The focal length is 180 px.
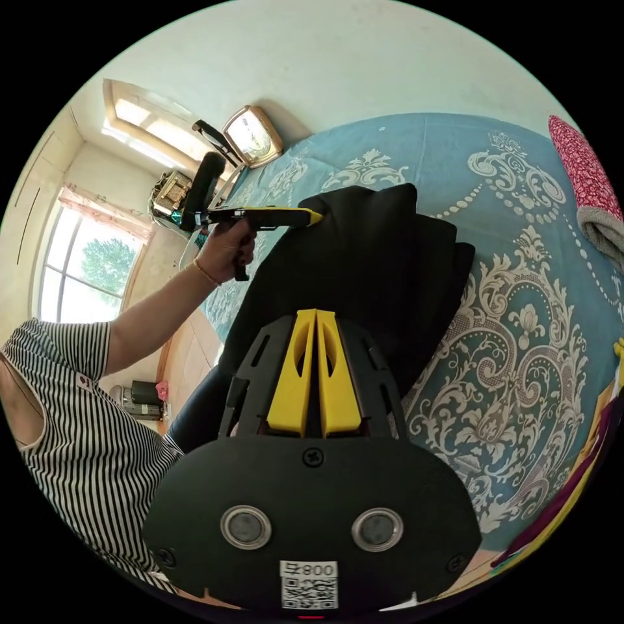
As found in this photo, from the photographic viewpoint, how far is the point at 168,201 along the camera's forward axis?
1620 mm

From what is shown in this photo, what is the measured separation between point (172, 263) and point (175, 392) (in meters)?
2.235

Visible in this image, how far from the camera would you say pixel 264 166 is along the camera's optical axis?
91.6 cm

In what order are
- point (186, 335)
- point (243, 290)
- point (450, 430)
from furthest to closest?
point (186, 335) > point (243, 290) > point (450, 430)

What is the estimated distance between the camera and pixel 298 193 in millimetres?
569

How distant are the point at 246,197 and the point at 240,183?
0.338 metres

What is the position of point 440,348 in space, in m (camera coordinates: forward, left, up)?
(0.229, -0.184, -0.045)

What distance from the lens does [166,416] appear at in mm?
2381

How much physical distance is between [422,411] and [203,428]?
0.545m

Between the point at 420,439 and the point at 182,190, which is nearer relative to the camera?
the point at 420,439

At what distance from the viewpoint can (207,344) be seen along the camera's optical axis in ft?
6.122

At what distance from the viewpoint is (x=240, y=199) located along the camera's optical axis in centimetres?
94.5

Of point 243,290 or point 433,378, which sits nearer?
point 433,378

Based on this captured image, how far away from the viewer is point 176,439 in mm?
388

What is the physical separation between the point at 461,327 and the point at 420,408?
0.435ft

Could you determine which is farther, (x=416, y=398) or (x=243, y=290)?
(x=243, y=290)

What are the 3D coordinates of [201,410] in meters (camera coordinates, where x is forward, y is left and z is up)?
(0.427, 0.328, -0.268)

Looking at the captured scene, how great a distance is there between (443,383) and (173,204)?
297.5 centimetres

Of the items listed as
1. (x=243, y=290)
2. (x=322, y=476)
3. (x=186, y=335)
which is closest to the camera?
(x=322, y=476)

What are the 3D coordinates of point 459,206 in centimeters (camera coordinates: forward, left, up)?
(24.9, -28.2, 21.6)

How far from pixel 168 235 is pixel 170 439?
11.098ft

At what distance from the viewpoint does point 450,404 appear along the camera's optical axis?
196 millimetres

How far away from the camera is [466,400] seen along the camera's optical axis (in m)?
0.184
